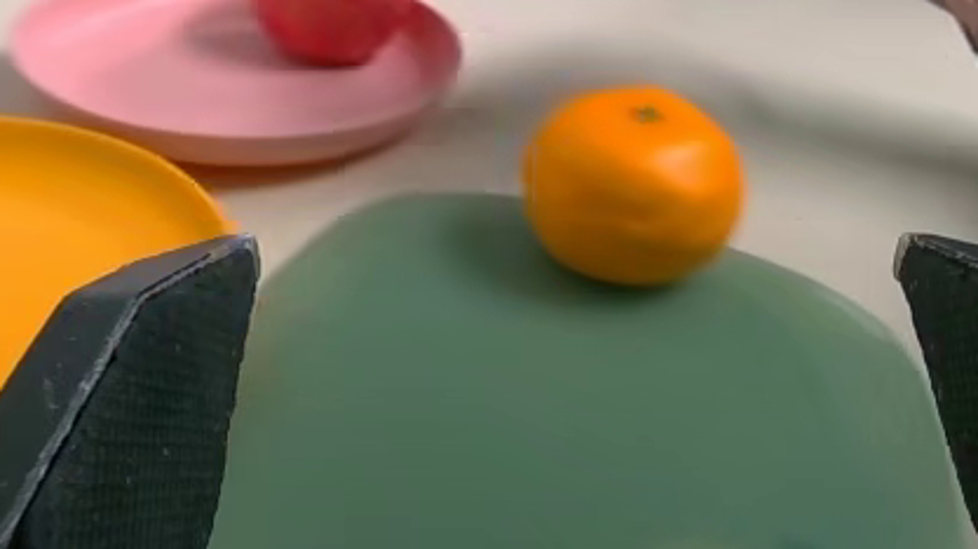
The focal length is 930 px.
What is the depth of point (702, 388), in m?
0.277
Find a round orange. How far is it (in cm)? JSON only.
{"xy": [632, 181], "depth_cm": 29.7}
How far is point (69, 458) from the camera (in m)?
0.061
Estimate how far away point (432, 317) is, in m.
0.294
